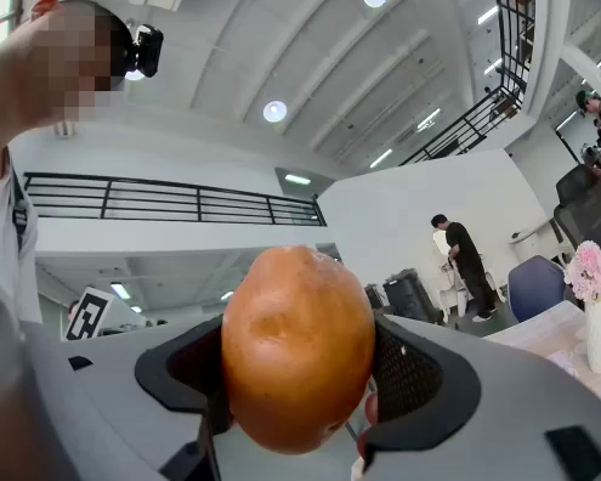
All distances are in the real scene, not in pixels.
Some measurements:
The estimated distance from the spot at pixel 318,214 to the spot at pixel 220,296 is 423 cm.
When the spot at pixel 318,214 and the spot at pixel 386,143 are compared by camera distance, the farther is the spot at pixel 386,143.
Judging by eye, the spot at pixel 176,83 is 283 cm from the camera.
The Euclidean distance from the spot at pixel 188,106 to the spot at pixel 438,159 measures 565 cm.
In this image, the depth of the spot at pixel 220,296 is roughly 577 cm.
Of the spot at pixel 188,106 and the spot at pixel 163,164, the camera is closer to the spot at pixel 163,164.
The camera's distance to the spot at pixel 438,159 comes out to 263 cm.
